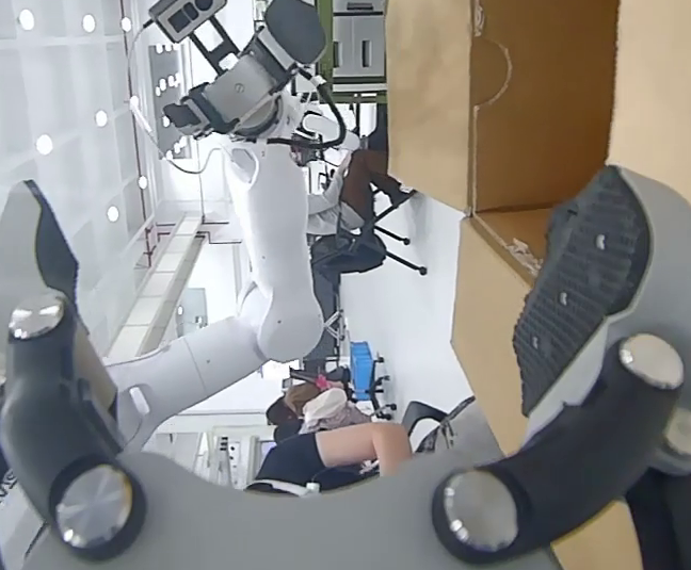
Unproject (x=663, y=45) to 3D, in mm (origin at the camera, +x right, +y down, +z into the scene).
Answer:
(108, -78, 160)

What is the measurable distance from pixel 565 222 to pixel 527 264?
238 millimetres

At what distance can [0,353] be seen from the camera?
0.081 meters

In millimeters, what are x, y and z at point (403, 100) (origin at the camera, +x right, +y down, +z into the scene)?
(54, -172, 465)

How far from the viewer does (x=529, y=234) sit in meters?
0.349

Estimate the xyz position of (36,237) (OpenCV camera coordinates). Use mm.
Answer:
(-61, -8, 96)

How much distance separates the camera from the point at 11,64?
462.0 cm

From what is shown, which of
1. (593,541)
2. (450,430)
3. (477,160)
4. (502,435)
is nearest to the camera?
(593,541)

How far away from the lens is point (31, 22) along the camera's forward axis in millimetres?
4799

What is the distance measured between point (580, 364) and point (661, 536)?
2.7 cm

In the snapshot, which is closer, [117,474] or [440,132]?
[117,474]

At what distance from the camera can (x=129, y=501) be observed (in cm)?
6.2

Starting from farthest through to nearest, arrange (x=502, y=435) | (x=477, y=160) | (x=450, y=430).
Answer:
(x=450, y=430), (x=477, y=160), (x=502, y=435)

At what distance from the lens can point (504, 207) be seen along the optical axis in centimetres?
40.9

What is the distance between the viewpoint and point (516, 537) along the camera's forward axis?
6.1 centimetres

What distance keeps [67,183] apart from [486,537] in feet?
21.902

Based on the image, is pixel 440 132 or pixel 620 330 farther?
pixel 440 132

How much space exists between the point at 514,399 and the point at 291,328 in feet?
1.301

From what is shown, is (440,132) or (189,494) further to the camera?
(440,132)

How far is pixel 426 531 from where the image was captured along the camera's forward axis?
0.063 metres

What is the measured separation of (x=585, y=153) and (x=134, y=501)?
1.472ft

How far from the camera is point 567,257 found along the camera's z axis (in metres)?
0.089

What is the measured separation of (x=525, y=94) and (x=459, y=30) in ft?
0.255
